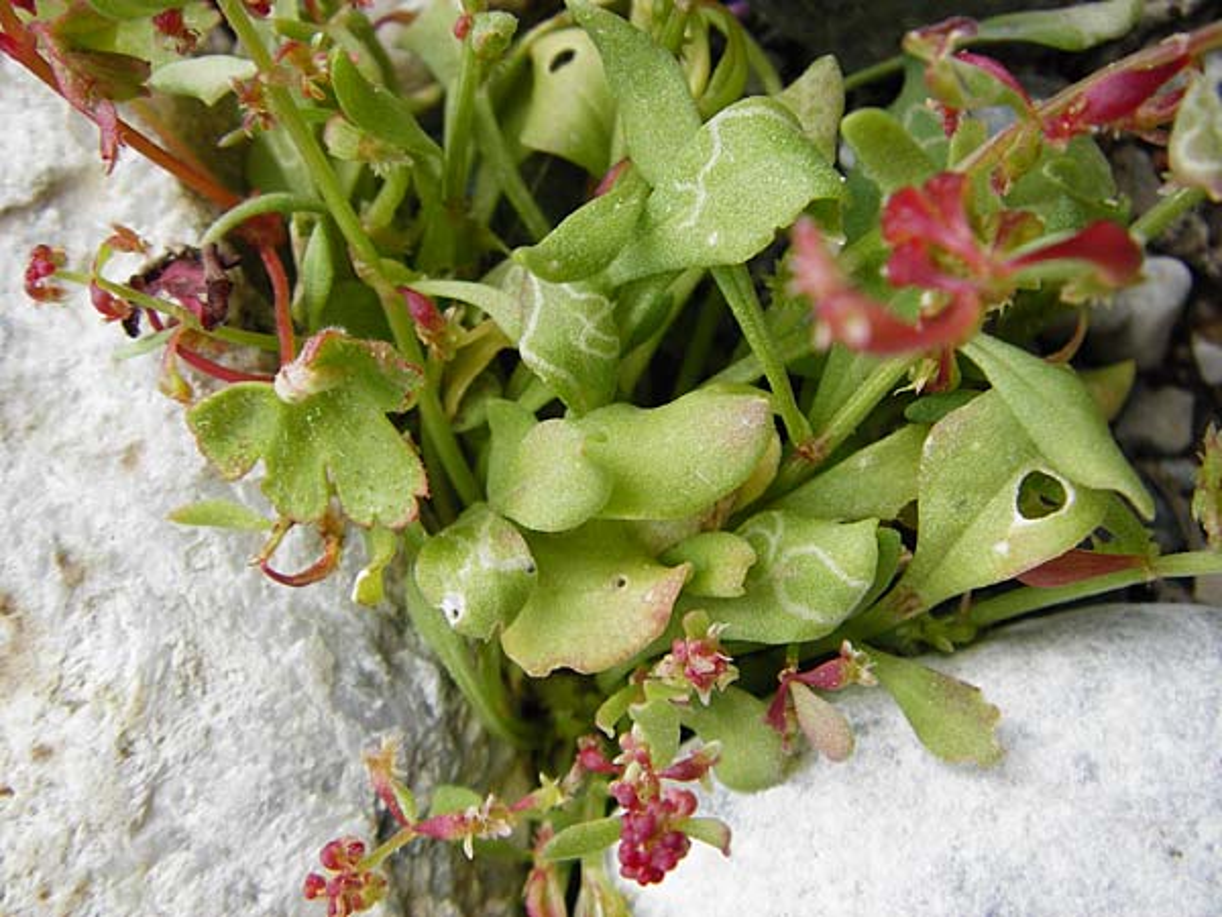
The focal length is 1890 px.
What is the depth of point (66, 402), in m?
0.195
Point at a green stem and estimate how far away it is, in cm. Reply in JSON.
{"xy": [463, 665], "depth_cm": 19.1}
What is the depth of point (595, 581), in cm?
18.2
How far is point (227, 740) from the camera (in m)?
0.186
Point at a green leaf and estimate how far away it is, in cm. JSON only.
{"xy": [626, 459], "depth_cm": 17.7}
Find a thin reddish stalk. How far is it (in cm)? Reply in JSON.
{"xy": [280, 300], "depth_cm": 18.6}
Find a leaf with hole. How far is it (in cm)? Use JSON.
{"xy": [990, 504], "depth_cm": 17.9}
